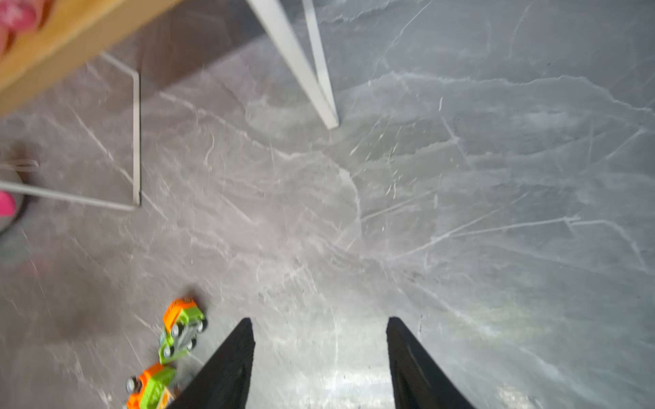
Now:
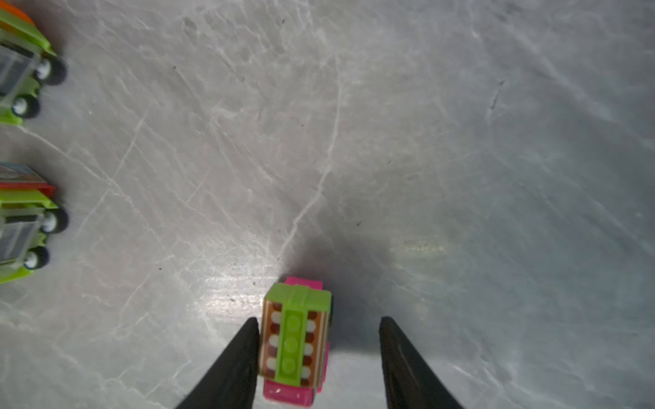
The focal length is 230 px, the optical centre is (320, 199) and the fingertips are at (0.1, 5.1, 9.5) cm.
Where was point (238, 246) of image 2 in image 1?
out of view
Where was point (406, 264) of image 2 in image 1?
out of view
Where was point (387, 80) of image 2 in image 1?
[359, 318]
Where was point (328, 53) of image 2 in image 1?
[326, 306]
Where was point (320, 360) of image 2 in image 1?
out of view
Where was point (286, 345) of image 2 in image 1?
out of view
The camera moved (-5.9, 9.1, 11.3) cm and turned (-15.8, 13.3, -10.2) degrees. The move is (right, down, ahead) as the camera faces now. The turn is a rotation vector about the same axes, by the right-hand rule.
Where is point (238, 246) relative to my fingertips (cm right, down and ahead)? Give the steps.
In image 1: out of view, so can't triangulate
Depth by eye: about 11.8 cm
Right of the camera: about -4.2 cm
Down from the camera: about 2.2 cm
From the fingertips = (right, down, depth) - fingertips = (-4.2, 2.2, 11.8) - (0.1, 5.1, 9.5) = (-4.3, -2.9, 2.3) cm
If I closed now, would that point be between the fingertips? no
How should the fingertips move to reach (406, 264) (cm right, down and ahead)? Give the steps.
In image 1: out of view, so can't triangulate
Depth by eye: about 11.2 cm
Right of the camera: about 4.2 cm
Down from the camera: about 3.0 cm
From the fingertips = (right, down, depth) - fingertips = (4.2, 3.0, 11.2) - (0.1, 5.1, 9.5) = (4.1, -2.1, 1.7) cm
If I closed now, would that point be between the fingertips? no
